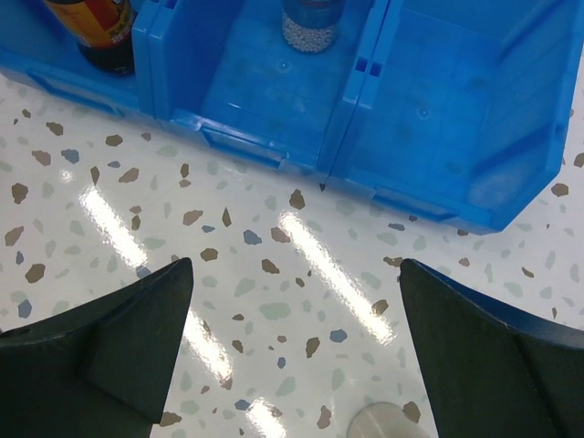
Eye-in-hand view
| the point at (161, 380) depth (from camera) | 118 millimetres |
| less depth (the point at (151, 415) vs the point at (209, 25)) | the point at (151, 415) |
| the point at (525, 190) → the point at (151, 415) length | 278 millimetres |
